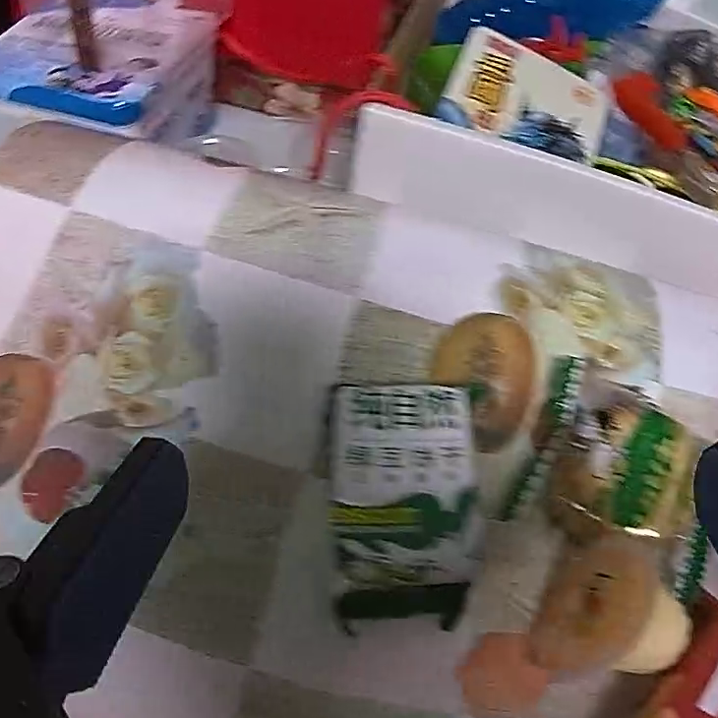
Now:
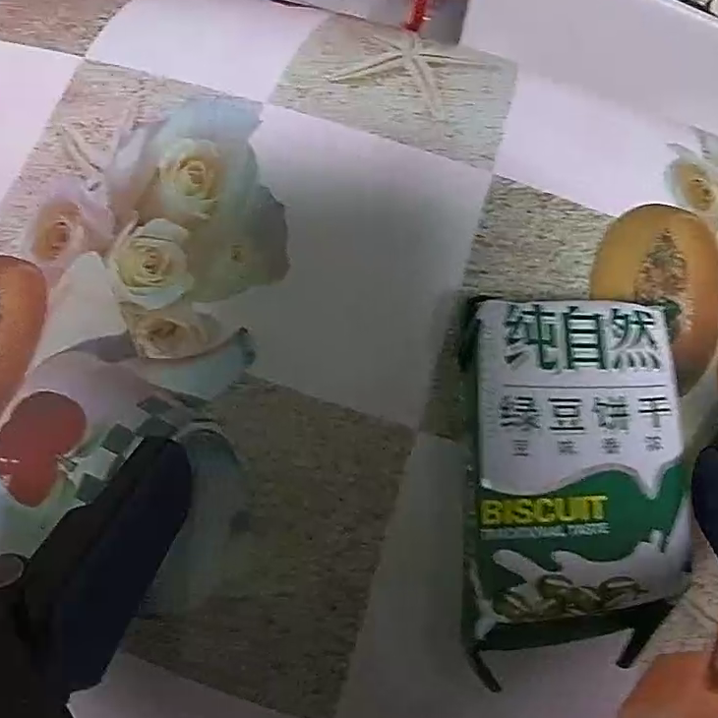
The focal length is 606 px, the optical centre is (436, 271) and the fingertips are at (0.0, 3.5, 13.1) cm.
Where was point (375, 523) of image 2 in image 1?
[276, 532]
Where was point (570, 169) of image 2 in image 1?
[419, 290]
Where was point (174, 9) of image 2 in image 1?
[134, 168]
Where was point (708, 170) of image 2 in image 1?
[529, 282]
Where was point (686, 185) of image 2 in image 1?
[508, 295]
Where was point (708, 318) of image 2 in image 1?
[520, 393]
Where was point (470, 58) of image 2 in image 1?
[349, 207]
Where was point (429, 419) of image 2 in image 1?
[311, 466]
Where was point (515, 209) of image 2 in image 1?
[374, 323]
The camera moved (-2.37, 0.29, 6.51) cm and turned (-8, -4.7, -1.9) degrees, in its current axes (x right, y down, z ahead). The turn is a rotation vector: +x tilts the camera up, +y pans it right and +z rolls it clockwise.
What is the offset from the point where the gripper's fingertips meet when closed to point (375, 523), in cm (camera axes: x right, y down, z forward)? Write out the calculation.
Match in image 1: (276, 532)
Lens distortion: too large to triangulate
Depth by eye ~ 11.2 cm
Right of the camera ~ -1.2 cm
Down from the camera ~ 5.0 cm
Offset = (right, down, depth) - fingertips = (-1.2, 5.0, 11.2) - (0.0, 3.5, 13.1) = (-1.2, 1.5, -1.9) cm
If I closed now, would that point be between the fingertips? yes
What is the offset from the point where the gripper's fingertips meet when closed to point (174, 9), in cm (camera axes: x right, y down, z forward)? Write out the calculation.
Match in image 1: (134, 168)
Lens distortion: too large to triangulate
Depth by eye ~ 15.9 cm
Right of the camera ~ -8.0 cm
Down from the camera ~ -8.0 cm
Offset = (right, down, depth) - fingertips = (-8.0, -8.0, 15.9) - (0.0, 3.5, 13.1) = (-8.0, -11.5, 2.8) cm
If I closed now, would that point be between the fingertips? no
